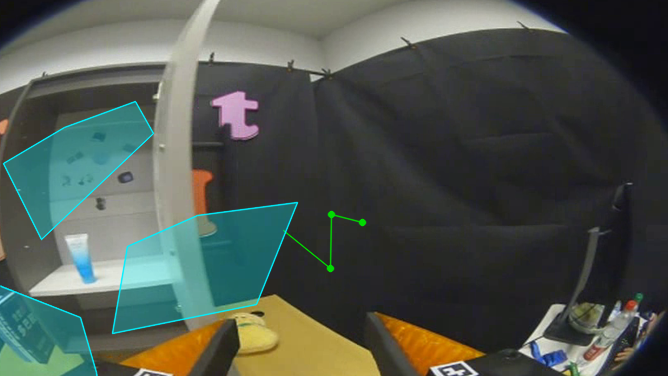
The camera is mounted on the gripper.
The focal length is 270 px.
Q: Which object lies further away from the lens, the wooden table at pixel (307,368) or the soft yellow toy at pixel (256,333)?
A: the soft yellow toy
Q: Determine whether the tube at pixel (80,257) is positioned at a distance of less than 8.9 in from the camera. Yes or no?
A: no
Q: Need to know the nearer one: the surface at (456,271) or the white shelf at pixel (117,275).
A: the white shelf at pixel (117,275)
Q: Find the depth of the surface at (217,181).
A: 40 in
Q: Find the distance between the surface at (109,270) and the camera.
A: 18 in
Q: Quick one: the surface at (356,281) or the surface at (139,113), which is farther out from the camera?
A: the surface at (356,281)
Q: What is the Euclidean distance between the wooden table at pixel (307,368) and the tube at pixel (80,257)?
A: 23 in
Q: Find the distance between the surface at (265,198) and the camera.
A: 43 in
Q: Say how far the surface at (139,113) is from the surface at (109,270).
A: 21 in
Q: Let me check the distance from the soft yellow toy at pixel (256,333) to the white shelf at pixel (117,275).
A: 16 in
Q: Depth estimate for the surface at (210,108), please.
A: 40 in
